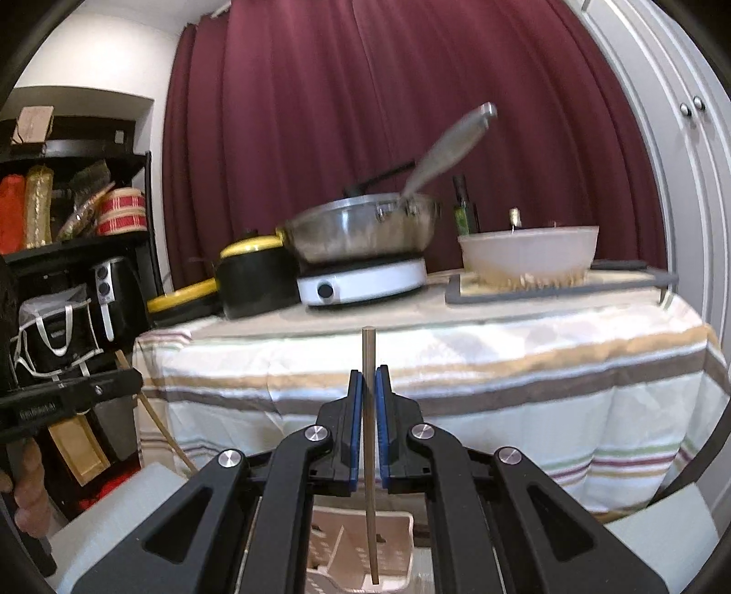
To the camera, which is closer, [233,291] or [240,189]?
[233,291]

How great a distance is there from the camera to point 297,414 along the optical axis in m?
0.353

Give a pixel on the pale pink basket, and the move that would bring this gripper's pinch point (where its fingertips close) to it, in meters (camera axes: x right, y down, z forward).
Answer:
(393,530), offset (0.020, 0.145, 0.045)

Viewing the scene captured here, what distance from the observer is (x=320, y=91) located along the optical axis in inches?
28.33

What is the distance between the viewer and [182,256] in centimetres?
94.9

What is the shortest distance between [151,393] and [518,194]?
1157mm

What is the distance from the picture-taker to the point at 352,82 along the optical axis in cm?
69.4

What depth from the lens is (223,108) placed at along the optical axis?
2.686 ft

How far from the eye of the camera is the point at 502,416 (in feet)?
0.863

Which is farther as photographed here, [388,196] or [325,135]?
[325,135]

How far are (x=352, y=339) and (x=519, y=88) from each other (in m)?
0.838

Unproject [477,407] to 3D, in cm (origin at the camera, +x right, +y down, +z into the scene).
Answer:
(11.7, 10.7, 27.0)

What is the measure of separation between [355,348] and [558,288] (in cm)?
28.1

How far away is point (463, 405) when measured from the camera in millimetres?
275

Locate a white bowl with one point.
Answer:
(530, 251)

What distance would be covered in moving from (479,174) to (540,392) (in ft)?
2.106

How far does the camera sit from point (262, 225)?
90.3 centimetres

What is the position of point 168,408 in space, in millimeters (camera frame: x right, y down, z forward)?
(-450, 229, 486)

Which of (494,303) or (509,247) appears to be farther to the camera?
(494,303)
